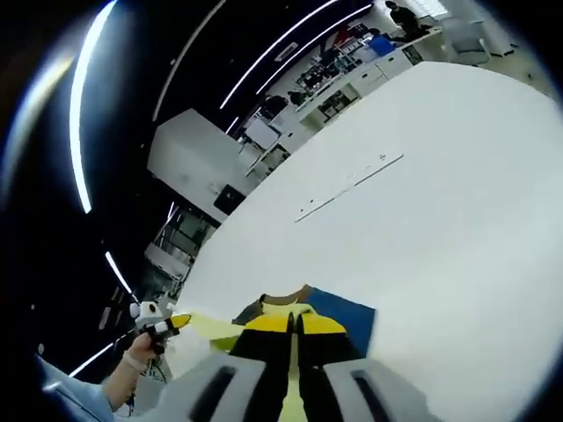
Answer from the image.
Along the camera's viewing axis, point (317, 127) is 227 cm out.
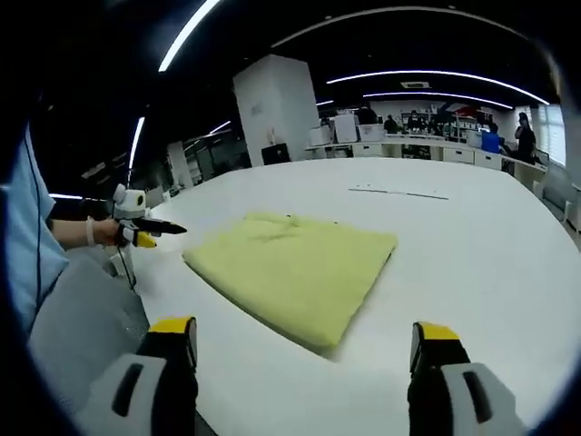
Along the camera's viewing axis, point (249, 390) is 13 cm out.
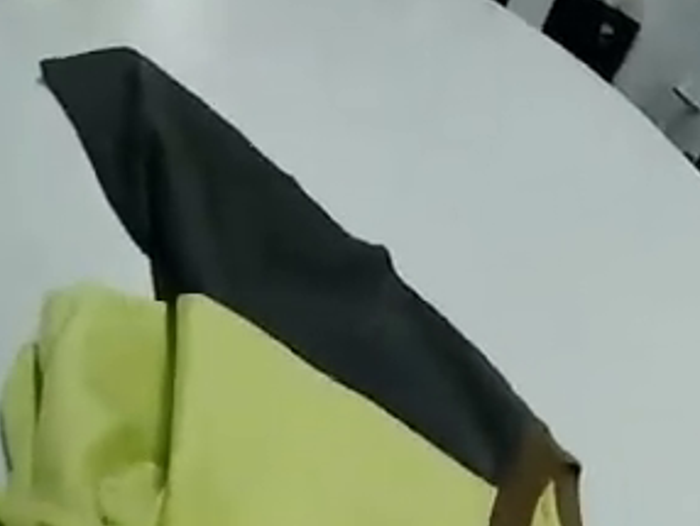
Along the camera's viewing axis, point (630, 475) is 23 cm out.
